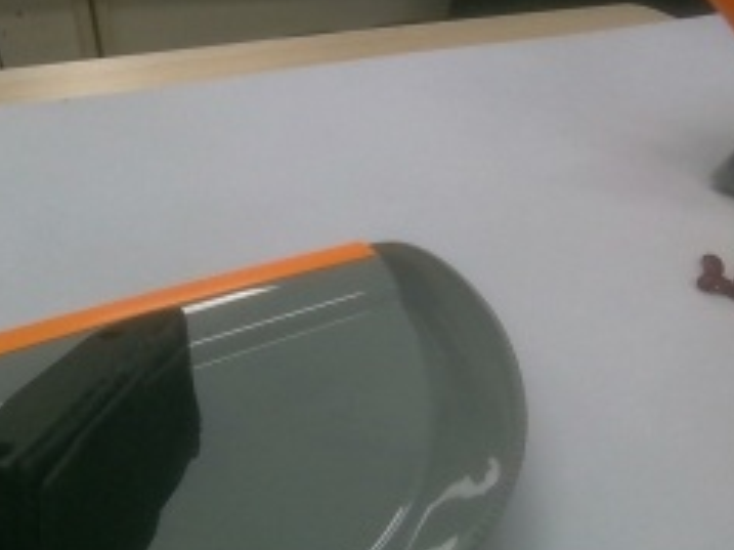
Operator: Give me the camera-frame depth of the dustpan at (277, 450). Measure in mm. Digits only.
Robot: 195
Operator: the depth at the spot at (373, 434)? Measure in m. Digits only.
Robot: 0.202
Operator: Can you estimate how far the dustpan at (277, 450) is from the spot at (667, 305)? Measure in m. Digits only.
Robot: 0.169
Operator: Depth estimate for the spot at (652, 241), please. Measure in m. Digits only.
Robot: 0.302
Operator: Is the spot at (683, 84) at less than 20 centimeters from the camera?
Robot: No
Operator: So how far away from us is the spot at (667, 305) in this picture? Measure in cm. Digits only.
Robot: 26.4
